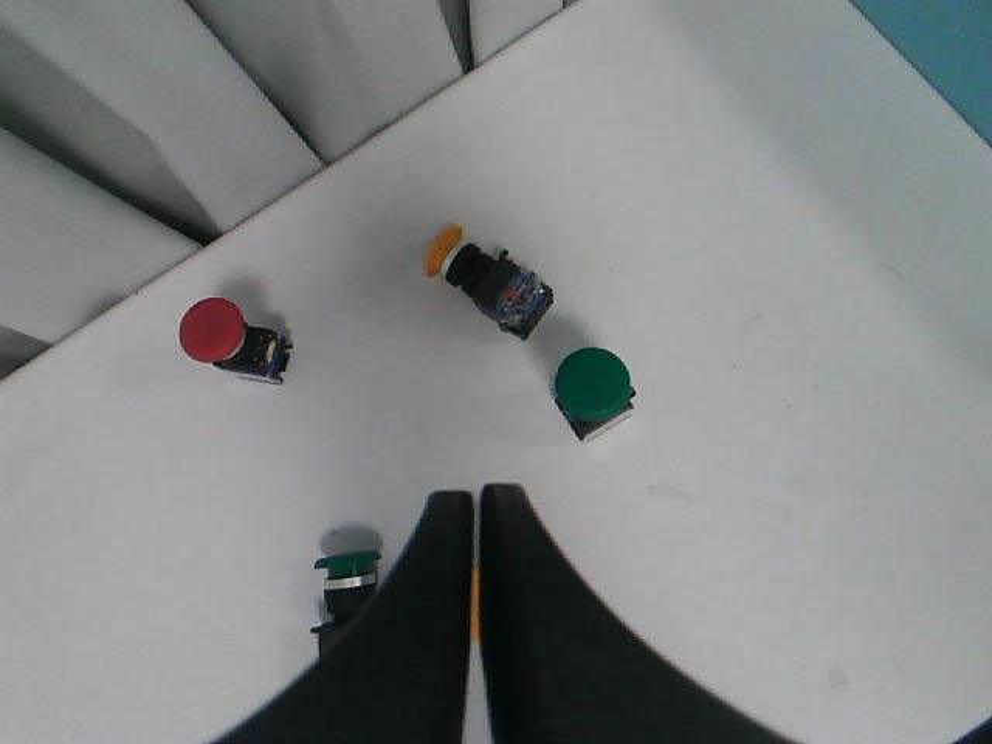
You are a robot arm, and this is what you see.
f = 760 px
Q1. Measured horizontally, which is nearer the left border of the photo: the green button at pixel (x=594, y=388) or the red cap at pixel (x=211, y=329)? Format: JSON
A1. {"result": "the red cap"}

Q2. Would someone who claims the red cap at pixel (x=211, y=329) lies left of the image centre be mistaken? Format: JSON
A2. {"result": "no"}

